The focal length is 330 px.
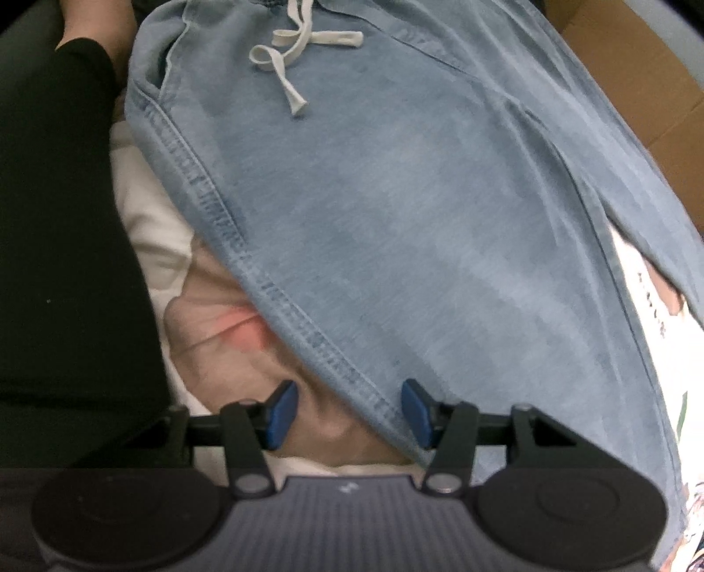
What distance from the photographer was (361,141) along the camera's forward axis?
0.630 feet

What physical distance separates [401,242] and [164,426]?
154mm

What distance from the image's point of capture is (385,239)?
18.5cm

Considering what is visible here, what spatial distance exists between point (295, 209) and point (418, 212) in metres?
0.074

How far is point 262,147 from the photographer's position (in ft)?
0.597

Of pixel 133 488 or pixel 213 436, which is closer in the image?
pixel 133 488

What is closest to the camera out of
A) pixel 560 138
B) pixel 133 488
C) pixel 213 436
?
pixel 133 488

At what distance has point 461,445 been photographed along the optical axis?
0.076 meters

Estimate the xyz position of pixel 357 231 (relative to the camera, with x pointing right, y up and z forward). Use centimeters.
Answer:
(0.2, 4.2, 18.4)

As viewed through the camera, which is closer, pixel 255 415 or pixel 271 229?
pixel 255 415

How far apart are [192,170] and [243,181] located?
3.2 centimetres

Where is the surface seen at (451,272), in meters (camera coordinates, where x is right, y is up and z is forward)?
(0.059, 0.019, 0.189)

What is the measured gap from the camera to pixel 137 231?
0.551ft

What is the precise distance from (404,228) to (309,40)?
176 millimetres

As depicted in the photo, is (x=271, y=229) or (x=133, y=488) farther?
(x=271, y=229)

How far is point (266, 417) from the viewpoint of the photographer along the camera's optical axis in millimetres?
101

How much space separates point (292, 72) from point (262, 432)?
0.761ft

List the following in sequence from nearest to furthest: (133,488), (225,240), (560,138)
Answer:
1. (133,488)
2. (225,240)
3. (560,138)

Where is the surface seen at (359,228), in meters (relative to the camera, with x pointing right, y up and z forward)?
(0.004, 0.044, 0.184)

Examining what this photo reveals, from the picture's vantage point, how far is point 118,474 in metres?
0.052

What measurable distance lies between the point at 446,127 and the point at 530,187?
0.076 meters

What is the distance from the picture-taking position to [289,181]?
0.597 ft

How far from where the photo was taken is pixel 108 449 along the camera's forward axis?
2.39 inches
